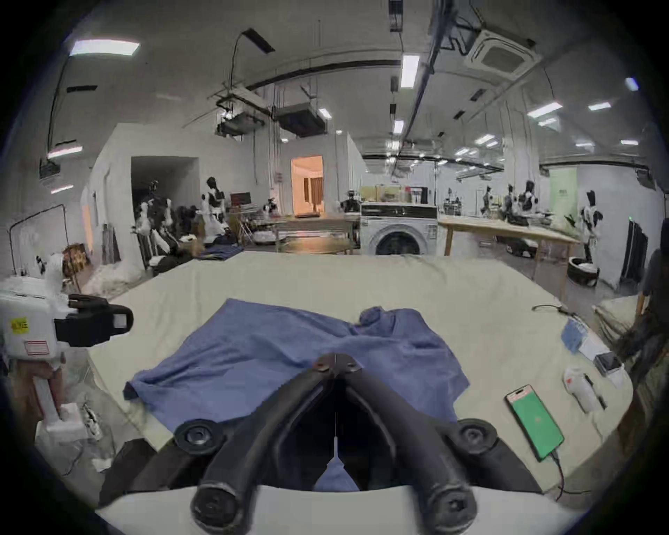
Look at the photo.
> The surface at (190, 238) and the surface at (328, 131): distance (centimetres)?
545.1 cm
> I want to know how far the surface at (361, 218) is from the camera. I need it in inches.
Maybe 55.9 in.
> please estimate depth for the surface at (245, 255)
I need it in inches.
Depth: 46.2 in.
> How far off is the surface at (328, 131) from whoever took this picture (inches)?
About 220.4 in.
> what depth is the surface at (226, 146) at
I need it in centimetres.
450.2 cm.
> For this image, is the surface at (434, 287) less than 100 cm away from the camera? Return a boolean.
True
